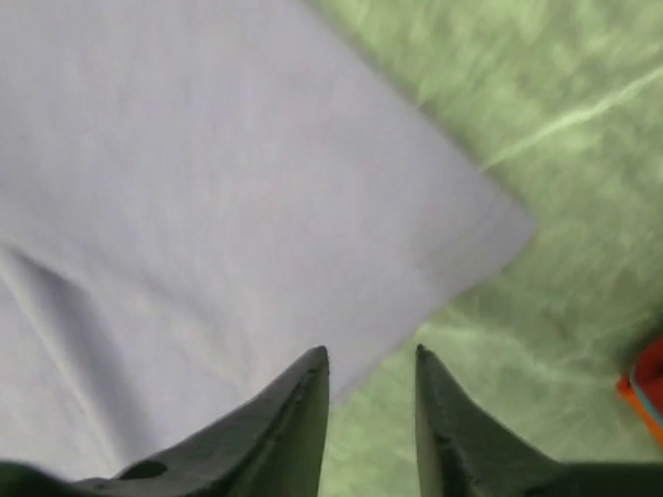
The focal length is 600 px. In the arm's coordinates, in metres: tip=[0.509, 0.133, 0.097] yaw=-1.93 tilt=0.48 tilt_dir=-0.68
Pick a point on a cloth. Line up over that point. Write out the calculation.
Cloth: at (175, 166)
Where the gripper would land: (344, 250)
Offset right in the image: about -0.056 m
Offset up in the image: about 0.035 m
Image right, in the arm's axes = (cos(yaw), sin(yaw)) = (cos(-1.93), sin(-1.93)) = (-0.352, -0.936)
Image up, in the arm's axes = (-sin(yaw), cos(yaw)) = (0.936, -0.352)
Move = offset right * image right + offset up * image up = -0.056 * (-0.352, -0.936) + 0.035 * (0.936, -0.352) = (0.052, 0.040) m
New position = tip + move = (0.509, 0.133) + (0.052, 0.040) = (0.561, 0.173) m
Distance to move = sqrt(0.052^2 + 0.040^2) = 0.066 m
Lined up to begin with (within 0.02 m)? 0.066 >= 0.02, so no
